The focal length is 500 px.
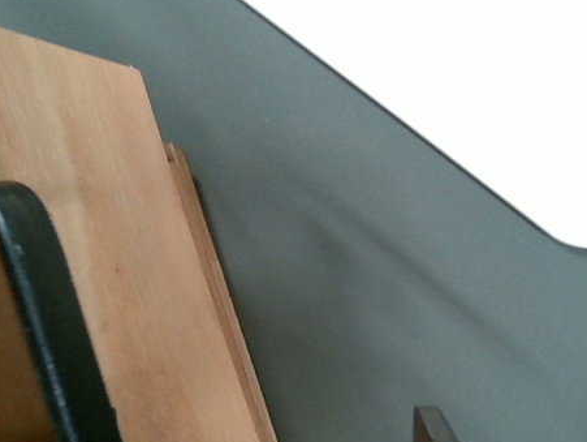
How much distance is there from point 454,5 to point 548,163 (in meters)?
0.116

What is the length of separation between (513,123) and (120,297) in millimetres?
255

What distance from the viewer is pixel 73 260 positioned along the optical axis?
177 mm

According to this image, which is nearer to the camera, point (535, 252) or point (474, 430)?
point (535, 252)

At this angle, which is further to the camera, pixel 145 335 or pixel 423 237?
pixel 423 237

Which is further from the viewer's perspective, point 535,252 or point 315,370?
point 315,370

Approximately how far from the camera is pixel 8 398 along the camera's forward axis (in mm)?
139

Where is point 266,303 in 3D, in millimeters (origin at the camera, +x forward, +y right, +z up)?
(408, -22, -67)

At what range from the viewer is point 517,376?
0.327 meters

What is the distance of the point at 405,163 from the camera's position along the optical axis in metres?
0.349

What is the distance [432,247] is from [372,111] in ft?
0.339

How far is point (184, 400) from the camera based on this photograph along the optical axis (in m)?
0.203

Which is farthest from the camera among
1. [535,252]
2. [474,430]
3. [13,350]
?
[474,430]

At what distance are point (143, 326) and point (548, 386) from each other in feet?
0.867

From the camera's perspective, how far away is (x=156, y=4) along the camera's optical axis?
0.429m

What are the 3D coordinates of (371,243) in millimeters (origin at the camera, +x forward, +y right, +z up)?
(364, 57, -16)

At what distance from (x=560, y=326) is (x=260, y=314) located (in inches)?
8.63

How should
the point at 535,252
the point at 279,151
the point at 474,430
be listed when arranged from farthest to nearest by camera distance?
the point at 279,151, the point at 474,430, the point at 535,252

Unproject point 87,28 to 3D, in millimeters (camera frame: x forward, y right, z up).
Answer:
(466, -189, 177)

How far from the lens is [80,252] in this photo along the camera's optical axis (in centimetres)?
18.1

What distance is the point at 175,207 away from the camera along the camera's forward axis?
242 mm

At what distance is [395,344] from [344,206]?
0.108 m

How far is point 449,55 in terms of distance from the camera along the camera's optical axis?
1.078 feet
